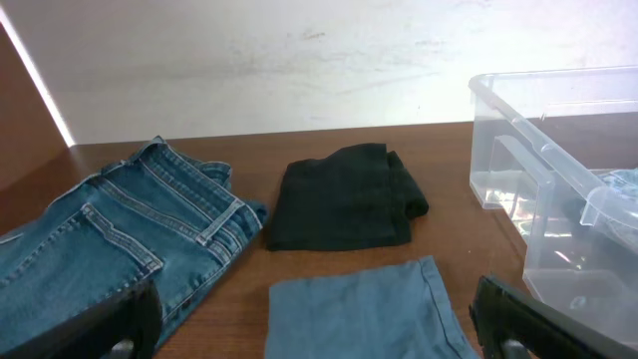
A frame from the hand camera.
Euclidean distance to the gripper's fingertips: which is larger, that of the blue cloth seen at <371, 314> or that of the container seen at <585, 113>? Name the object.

The container

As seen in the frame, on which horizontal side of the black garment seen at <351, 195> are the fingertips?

Left

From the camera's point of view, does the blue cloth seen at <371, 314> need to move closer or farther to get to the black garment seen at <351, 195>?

Farther

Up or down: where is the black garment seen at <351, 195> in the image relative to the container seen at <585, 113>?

Down

